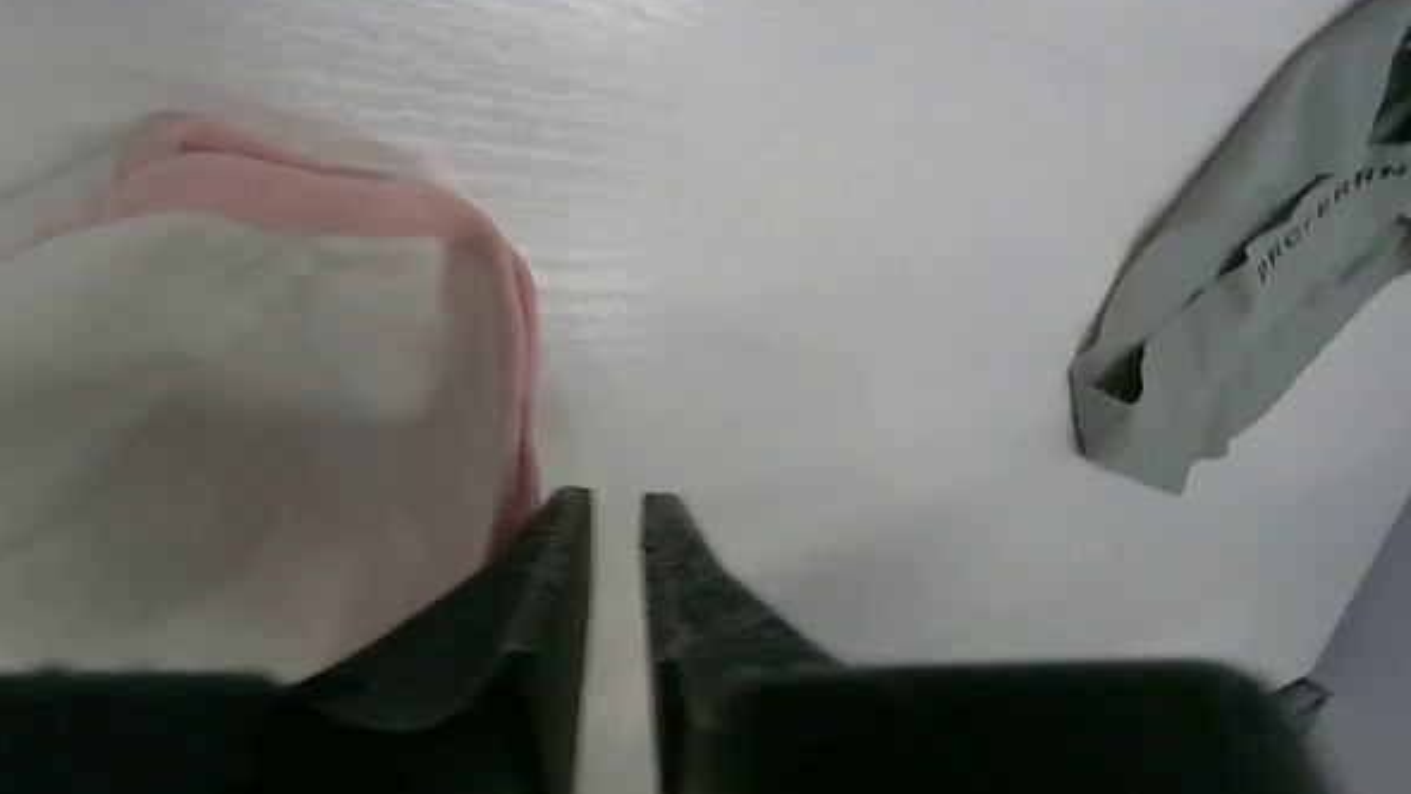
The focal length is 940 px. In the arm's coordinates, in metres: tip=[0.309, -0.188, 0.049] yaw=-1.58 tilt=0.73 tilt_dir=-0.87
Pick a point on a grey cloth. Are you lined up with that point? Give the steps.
Grey cloth: pixel (1285, 233)
Where the gripper would land if it went straight down: (527, 432)
Error right in the image ≈ 0.285 m
Error up in the image ≈ -0.007 m (measured in the arm's xy plane; from this camera angle, the point appears above the landing spot)
Image right, in the arm's axes = (cos(yaw), sin(yaw)) = (cos(-1.58), sin(-1.58)) = (-0.009, -1.000)
Image up, in the arm's axes = (-sin(yaw), cos(yaw)) = (1.000, -0.009)
Move = error right · image right + error up · image up = 0.285 · (-0.009, -1.000) + (-0.007) · (1.000, -0.009) = (-0.010, -0.285) m
Target = tip + move = (0.309, -0.188) + (-0.010, -0.285) = (0.299, -0.473) m
Length of the move = √((-0.010)² + (-0.285)²) = 0.285 m
Lined up (within 0.02 m)? 0.285 ≥ 0.02, so no
